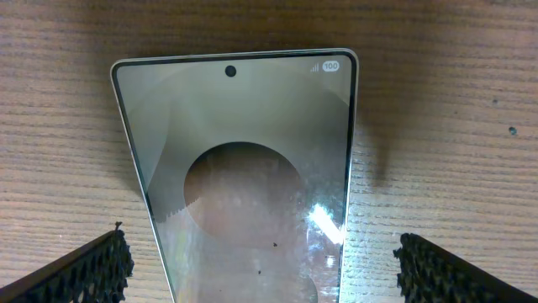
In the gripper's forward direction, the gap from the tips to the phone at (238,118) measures 0.7 inches.
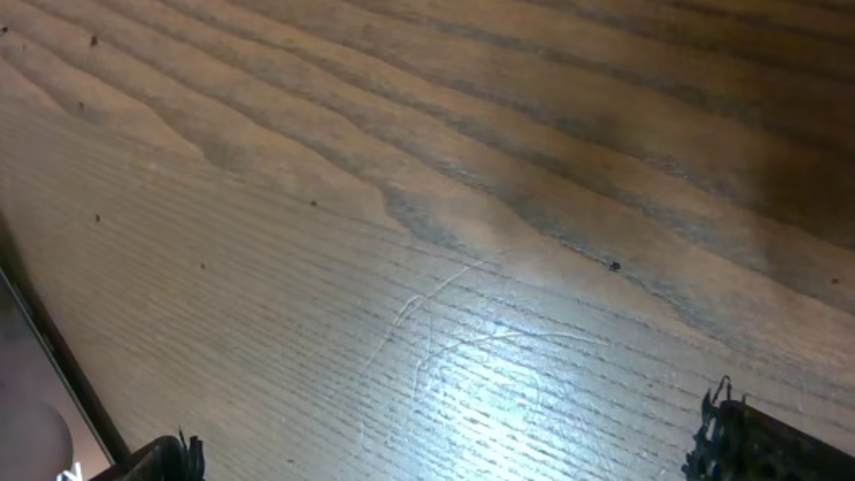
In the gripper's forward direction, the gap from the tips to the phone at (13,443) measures 4.9 inches.
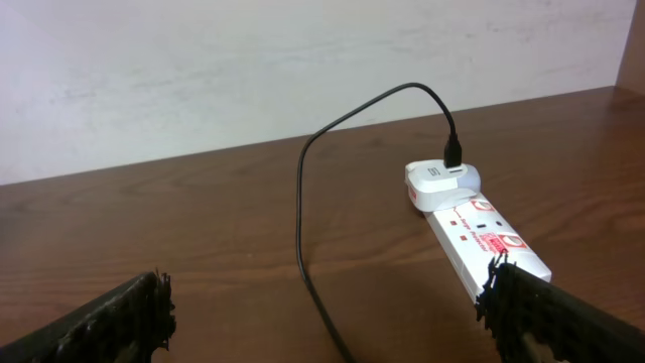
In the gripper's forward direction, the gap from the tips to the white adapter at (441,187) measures 9.3 inches.
